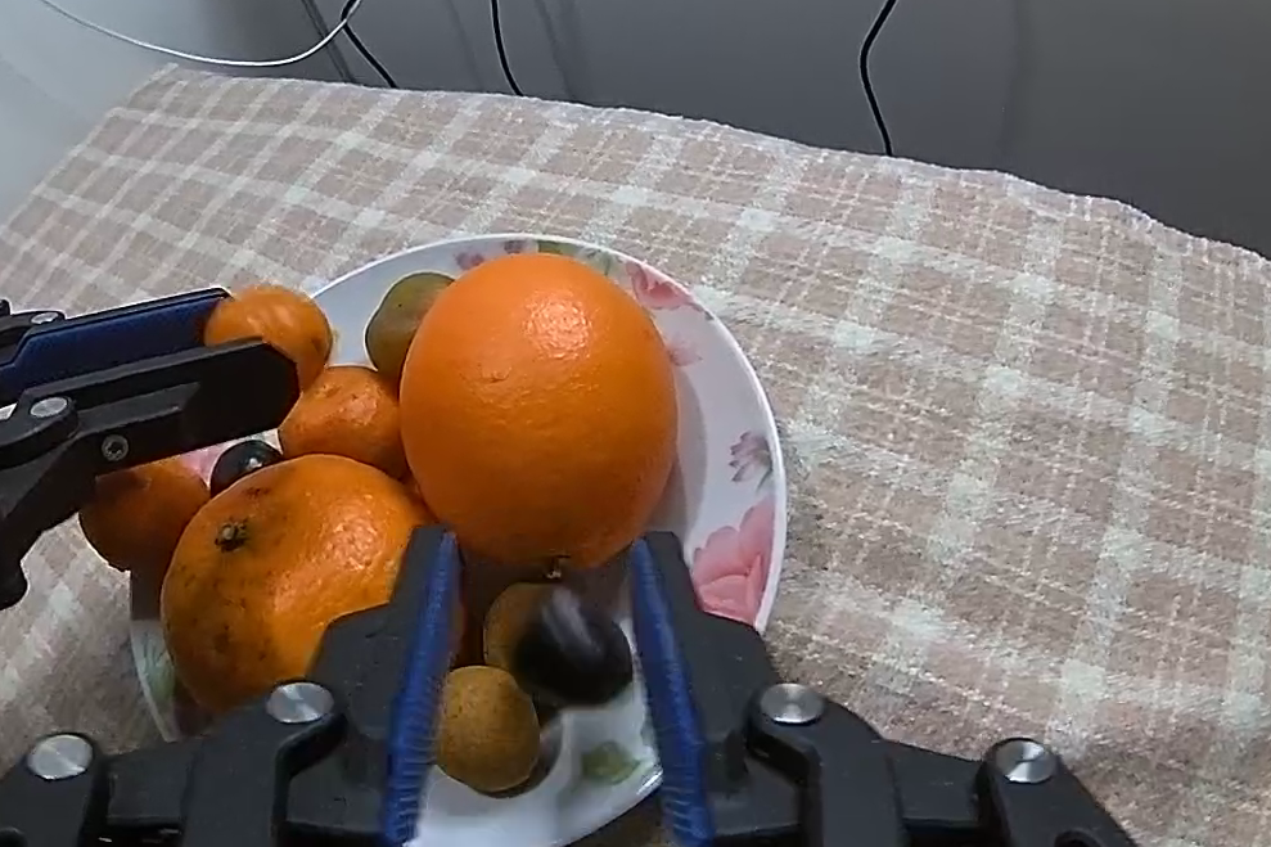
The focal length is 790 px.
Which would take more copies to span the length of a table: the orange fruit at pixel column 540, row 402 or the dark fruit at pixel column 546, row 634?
the dark fruit
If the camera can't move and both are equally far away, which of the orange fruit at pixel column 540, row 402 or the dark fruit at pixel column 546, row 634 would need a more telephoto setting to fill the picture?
the dark fruit
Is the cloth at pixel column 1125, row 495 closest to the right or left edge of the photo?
right
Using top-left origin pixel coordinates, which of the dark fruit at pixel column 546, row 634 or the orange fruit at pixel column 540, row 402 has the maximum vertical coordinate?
the dark fruit
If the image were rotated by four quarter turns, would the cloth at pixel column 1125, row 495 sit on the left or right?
right
